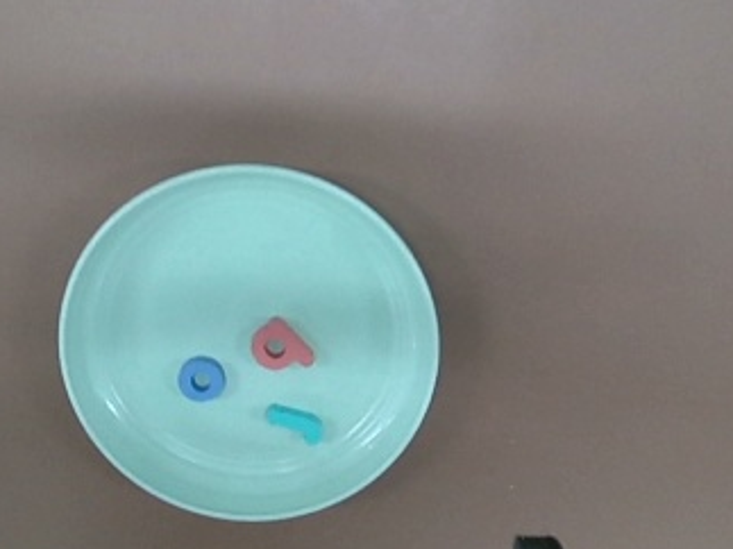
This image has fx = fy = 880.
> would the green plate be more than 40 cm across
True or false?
False.
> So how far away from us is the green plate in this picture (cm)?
Roughly 47.2 cm.
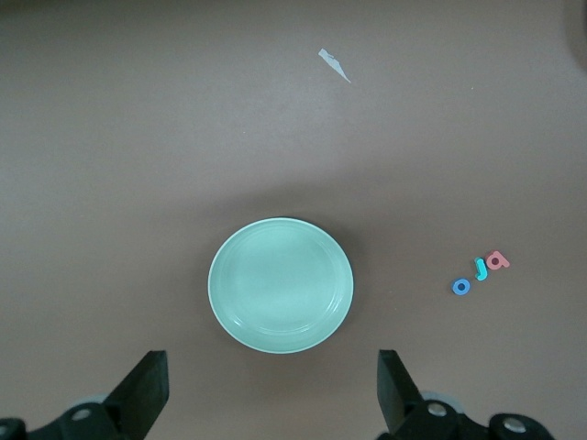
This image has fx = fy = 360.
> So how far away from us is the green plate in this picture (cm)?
Roughly 50.7 cm.
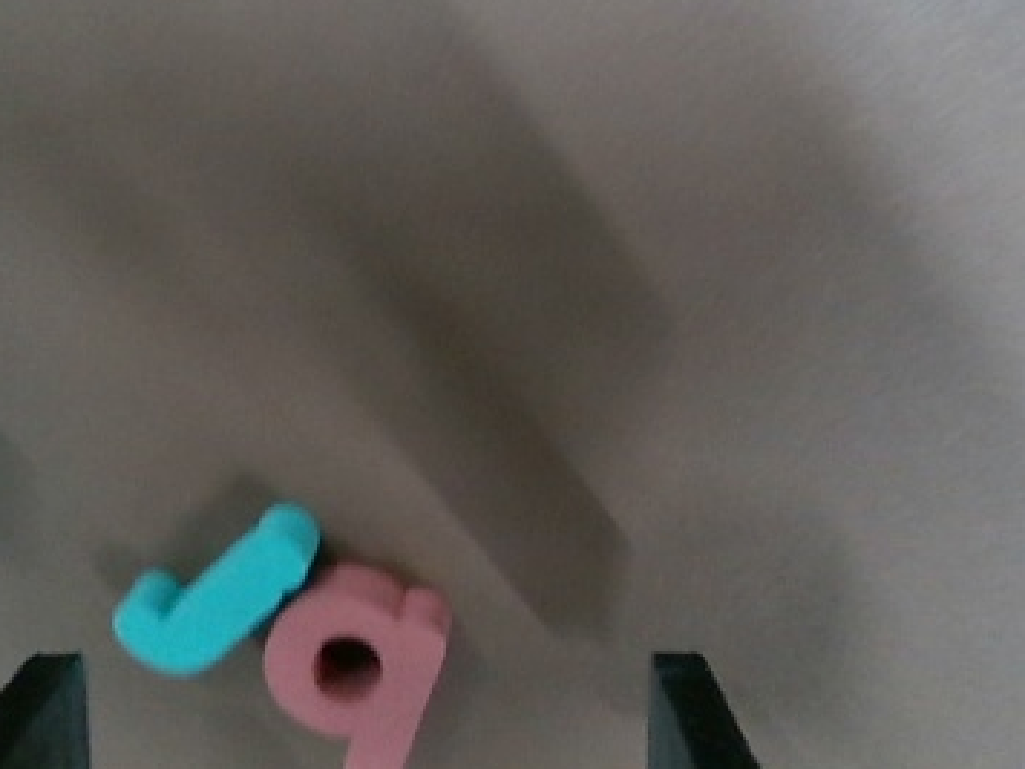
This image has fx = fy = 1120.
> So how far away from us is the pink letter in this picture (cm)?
Roughly 16.6 cm.
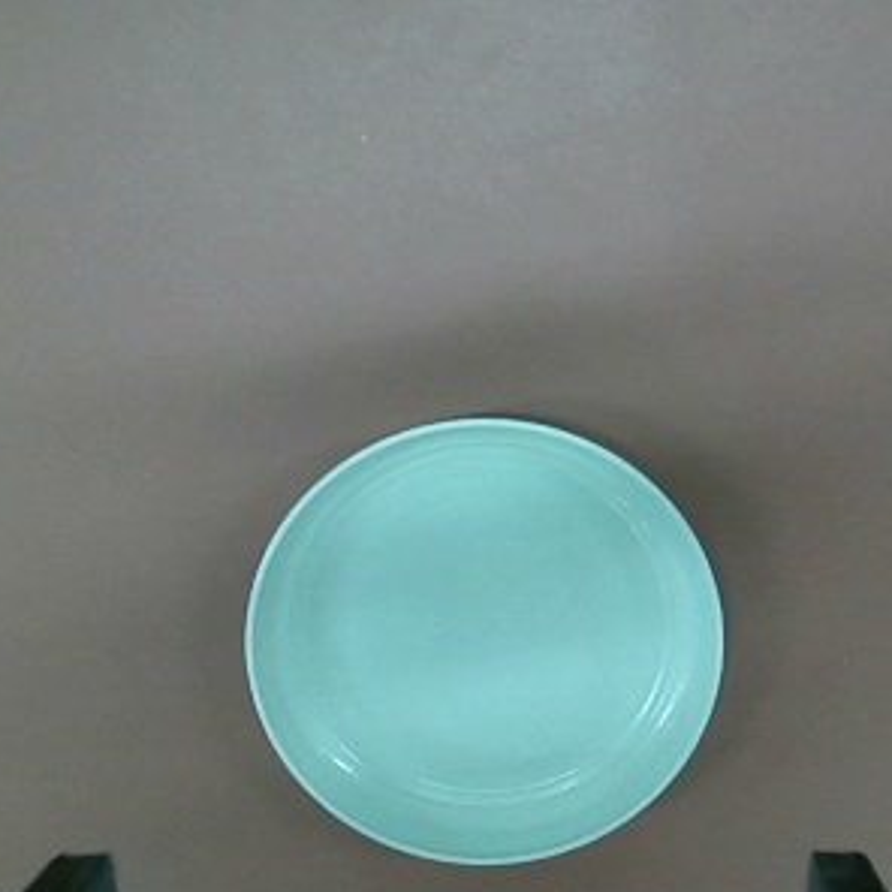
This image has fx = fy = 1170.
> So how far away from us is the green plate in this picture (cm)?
Roughly 50.7 cm.
